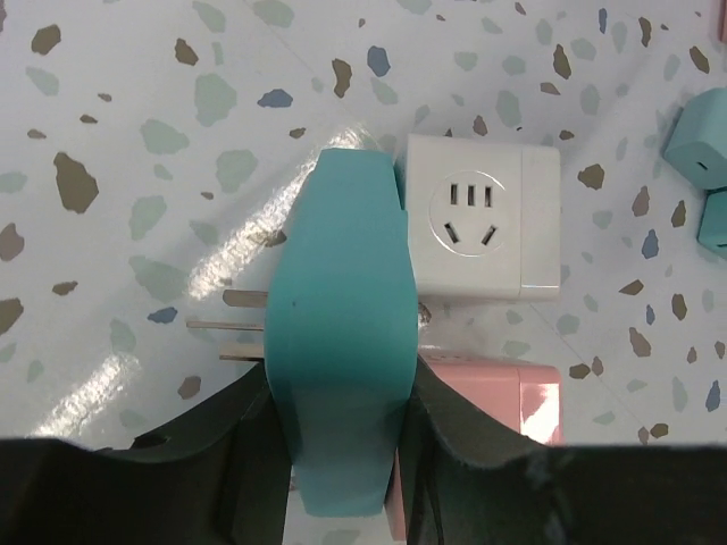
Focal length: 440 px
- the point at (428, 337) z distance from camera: 217 millimetres.
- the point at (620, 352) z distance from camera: 252 millimetres.
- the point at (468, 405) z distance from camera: 90 millimetres.
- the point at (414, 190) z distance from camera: 157 millimetres.
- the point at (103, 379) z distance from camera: 174 millimetres.
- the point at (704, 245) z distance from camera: 276 millimetres.
